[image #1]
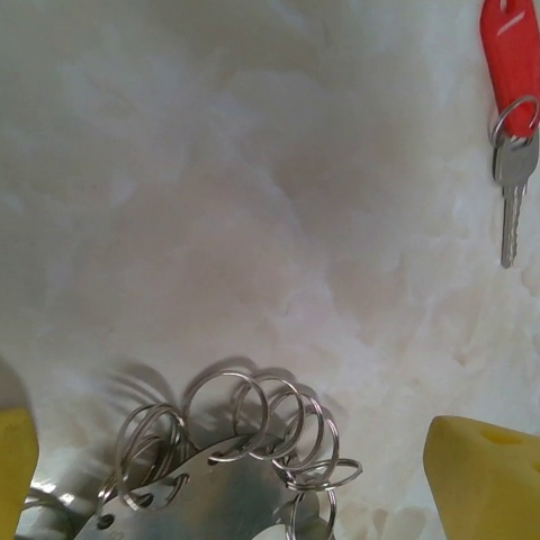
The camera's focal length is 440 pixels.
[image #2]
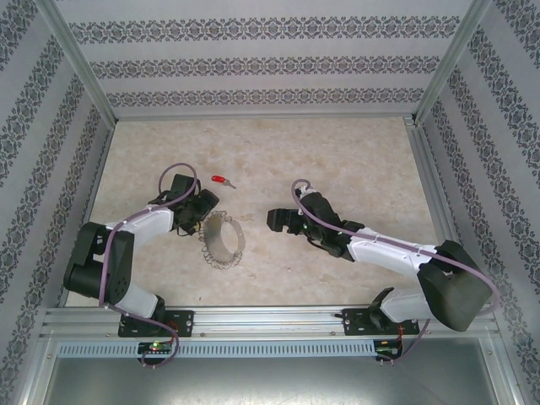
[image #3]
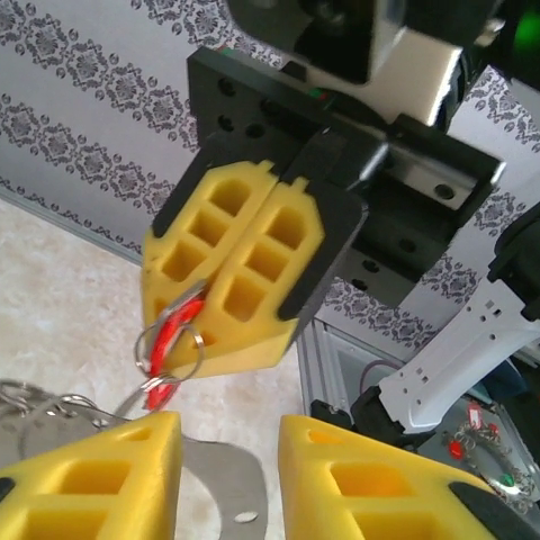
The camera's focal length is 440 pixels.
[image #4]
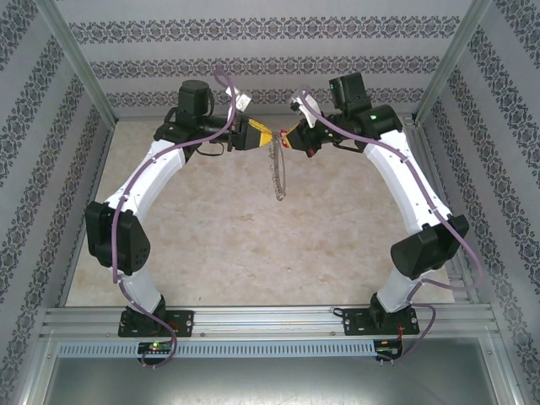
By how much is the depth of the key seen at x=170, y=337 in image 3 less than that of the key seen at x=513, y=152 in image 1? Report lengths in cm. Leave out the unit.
3.6
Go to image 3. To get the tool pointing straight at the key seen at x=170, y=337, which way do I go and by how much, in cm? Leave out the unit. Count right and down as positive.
[-1.6, -0.7]
